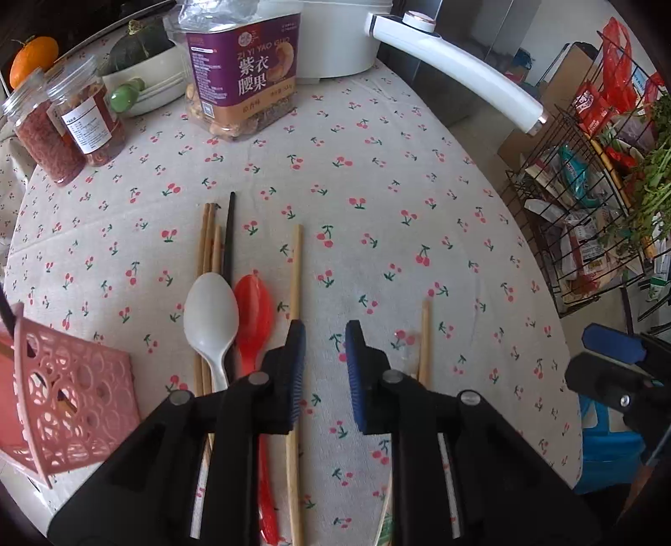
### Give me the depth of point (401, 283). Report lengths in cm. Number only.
17.3

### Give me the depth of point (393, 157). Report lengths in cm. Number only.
22.2

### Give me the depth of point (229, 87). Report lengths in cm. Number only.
15.3

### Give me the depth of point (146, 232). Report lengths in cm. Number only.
16.7

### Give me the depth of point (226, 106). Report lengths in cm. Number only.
16.8

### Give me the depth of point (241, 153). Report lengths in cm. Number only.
20.5

